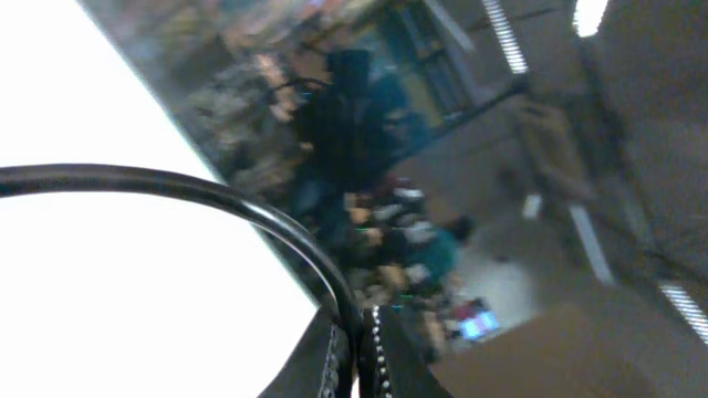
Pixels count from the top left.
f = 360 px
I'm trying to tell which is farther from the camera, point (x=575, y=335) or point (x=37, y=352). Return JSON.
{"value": "point (x=575, y=335)"}
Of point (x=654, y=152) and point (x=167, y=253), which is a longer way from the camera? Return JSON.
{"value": "point (x=654, y=152)"}
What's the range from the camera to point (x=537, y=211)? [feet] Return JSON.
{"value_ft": 9.4}
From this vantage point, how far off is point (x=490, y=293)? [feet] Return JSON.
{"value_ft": 9.0}
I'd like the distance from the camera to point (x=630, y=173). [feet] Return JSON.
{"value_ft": 8.5}
